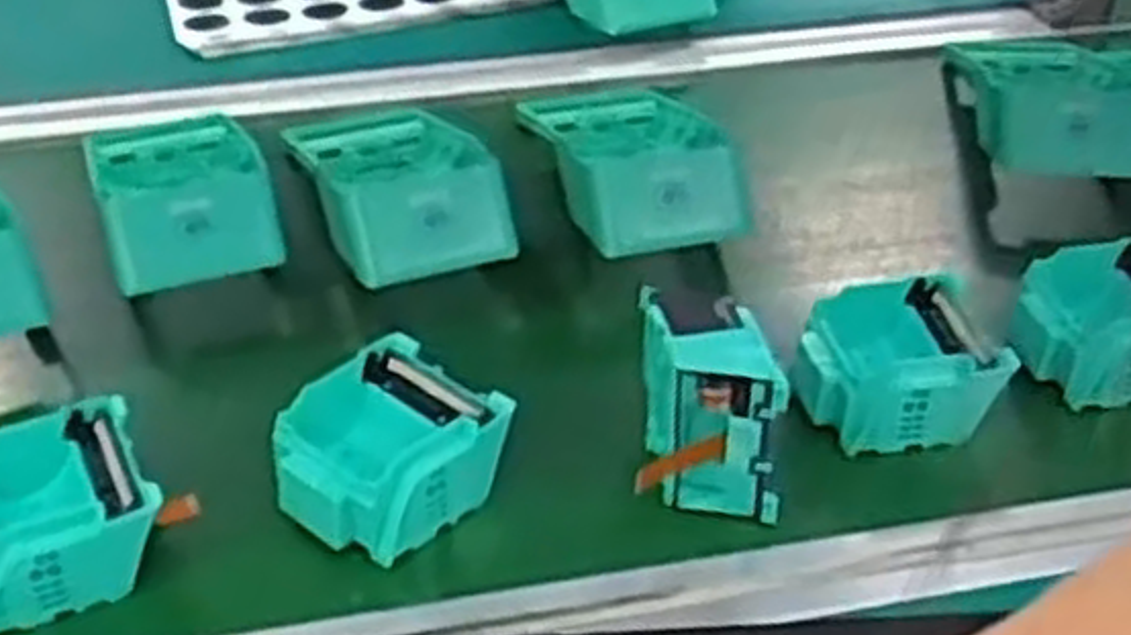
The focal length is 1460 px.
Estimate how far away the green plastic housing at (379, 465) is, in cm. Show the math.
Edge pixels: (440, 365), (327, 549)
Real size ≈ 8.8 cm
Size in the image = √((440 − 327)² + (549 − 365)²) = 216 px
Depth = focal length × real size / size in the image = 1460 × 8.8 / 216 = 59.5 cm
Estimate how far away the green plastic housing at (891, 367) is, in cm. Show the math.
Edge pixels: (792, 365), (1018, 365)
Real size ≈ 10.1 cm
Size in the image = 1018 − 792 = 226 px
Depth = focal length × real size / size in the image = 1460 × 10.1 / 226 = 65.2 cm
